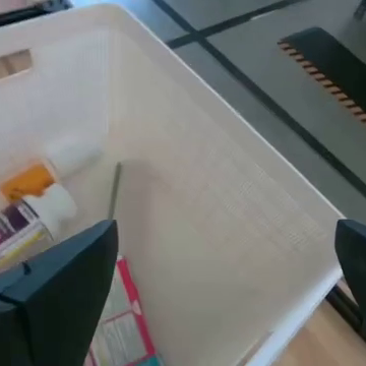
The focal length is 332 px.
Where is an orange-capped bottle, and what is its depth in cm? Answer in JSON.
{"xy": [31, 181], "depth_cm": 43.2}
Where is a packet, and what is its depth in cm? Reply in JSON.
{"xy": [120, 325], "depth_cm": 37.4}
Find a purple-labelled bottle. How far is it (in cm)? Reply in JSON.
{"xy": [4, 236], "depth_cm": 36.0}
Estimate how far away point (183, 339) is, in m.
0.402
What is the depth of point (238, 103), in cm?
183.8
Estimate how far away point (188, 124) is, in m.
0.386
